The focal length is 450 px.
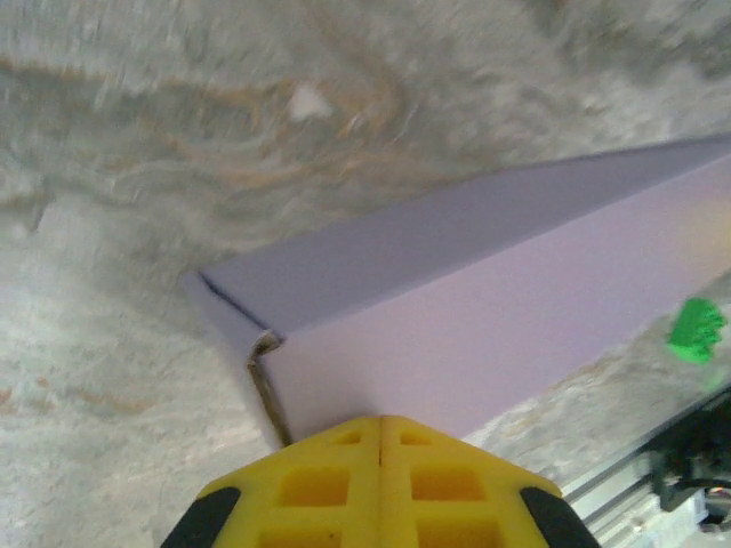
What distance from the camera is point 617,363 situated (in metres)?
0.357

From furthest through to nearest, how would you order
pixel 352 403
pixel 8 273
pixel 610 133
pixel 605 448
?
pixel 605 448 > pixel 610 133 > pixel 8 273 > pixel 352 403

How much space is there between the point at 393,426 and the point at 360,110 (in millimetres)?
195

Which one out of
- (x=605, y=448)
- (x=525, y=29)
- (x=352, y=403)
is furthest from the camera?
(x=605, y=448)

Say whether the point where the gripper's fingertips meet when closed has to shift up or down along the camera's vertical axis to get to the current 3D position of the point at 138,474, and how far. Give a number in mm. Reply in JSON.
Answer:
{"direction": "down", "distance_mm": 57}

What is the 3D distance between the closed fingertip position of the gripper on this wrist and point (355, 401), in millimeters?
10

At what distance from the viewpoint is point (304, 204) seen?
0.230 meters

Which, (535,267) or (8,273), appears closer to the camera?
(535,267)

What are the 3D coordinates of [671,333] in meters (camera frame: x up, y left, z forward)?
(-0.052, -0.262, 0.387)

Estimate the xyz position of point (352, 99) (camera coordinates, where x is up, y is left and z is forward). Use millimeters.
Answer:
(93, 10, 237)

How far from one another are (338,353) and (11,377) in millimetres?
167

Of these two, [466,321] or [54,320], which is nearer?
[466,321]

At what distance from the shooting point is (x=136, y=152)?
0.194 m

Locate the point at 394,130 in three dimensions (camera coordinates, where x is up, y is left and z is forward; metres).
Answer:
(0.080, -0.013, 0.250)

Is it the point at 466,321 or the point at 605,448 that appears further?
the point at 605,448

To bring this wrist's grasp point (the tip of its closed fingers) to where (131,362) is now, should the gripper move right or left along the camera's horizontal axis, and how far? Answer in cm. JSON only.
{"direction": "left", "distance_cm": 10.9}

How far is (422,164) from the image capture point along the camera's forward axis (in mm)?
260

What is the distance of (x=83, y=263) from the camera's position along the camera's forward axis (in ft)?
0.618

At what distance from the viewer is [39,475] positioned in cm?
18.7

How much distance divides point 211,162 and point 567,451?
0.319 metres

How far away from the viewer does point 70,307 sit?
188 millimetres

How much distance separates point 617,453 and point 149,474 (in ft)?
1.149

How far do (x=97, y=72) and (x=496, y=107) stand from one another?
217 millimetres

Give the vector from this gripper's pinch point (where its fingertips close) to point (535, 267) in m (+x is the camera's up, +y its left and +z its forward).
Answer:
(0.037, -0.041, 0.022)

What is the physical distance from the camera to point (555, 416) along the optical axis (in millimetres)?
329

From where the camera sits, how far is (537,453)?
0.323m

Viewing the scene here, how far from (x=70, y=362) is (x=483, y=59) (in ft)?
0.898
